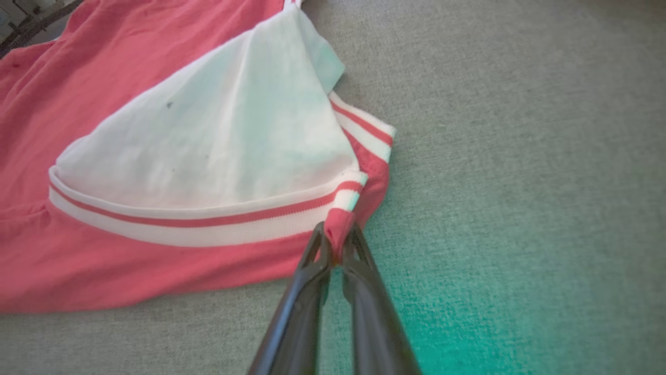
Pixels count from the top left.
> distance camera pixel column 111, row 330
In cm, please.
Approx. 11.5cm.
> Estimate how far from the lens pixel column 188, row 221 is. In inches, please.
Approx. 4.2in.
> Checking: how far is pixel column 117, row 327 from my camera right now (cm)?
Approx. 11.5cm.
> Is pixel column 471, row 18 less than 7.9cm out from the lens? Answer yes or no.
No.
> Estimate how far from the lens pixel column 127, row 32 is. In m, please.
Approx. 0.177m.
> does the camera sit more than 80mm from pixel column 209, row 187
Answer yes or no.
Yes.
